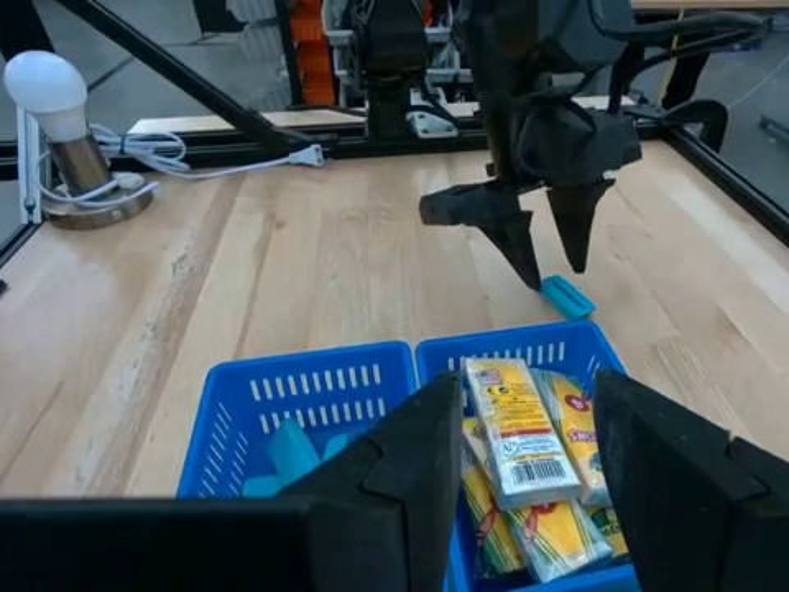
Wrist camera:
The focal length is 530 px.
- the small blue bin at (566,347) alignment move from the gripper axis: right by 4.7 cm, then down by 9.0 cm
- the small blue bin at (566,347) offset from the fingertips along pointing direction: 20.6 cm
